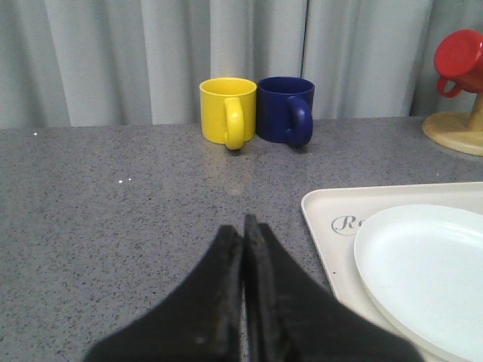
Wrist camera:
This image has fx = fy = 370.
The yellow mug seen at (229, 98) has a width of 8.4 cm.
Straight-line distance, the red mug seen at (458, 56) to the white plate seen at (418, 253): 28.7 cm.
The blue mug seen at (284, 97) is at a depth of 53.8 cm.
